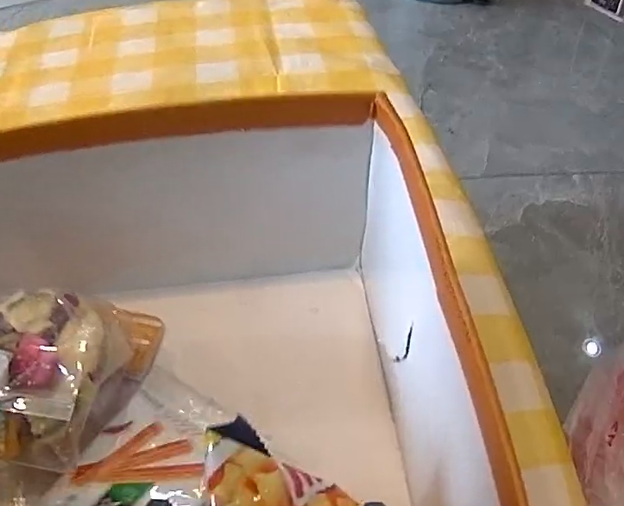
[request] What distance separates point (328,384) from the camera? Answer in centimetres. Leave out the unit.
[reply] 29.9
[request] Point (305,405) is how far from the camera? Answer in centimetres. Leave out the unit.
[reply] 29.1
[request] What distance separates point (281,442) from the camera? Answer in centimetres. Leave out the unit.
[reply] 27.9
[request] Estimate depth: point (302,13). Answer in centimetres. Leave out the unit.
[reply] 53.0
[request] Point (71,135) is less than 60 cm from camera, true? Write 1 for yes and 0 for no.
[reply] 1
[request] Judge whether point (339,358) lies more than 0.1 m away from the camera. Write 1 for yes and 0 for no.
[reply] 1
